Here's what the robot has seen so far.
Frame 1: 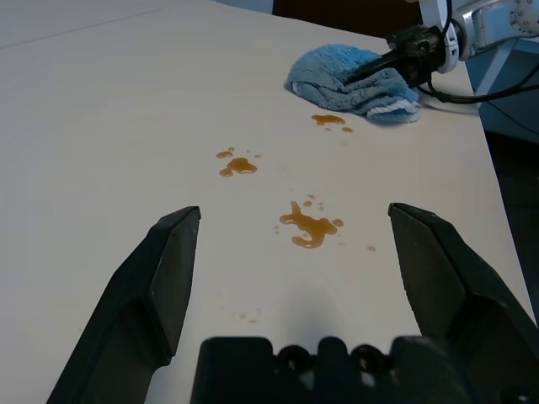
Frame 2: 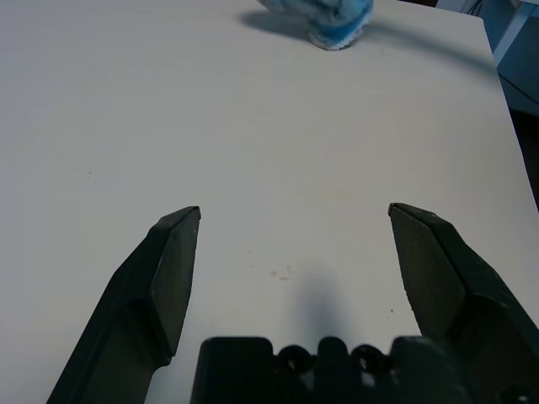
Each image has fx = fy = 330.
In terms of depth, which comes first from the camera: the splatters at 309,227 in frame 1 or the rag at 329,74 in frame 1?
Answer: splatters
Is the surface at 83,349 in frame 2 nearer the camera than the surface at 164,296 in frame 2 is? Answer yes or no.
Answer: Yes.
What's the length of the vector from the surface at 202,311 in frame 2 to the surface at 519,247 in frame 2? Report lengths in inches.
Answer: 8.2
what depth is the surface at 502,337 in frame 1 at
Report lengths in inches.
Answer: 2.7
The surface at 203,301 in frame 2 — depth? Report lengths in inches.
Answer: 6.6
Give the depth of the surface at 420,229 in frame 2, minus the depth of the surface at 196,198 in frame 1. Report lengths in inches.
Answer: -5.8
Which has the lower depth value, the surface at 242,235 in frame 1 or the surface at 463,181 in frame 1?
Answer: surface at 242,235 in frame 1
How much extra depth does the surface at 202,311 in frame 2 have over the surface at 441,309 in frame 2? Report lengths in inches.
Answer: 3.1
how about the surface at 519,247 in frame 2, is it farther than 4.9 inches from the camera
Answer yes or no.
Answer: Yes.
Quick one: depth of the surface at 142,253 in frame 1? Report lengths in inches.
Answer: 3.5
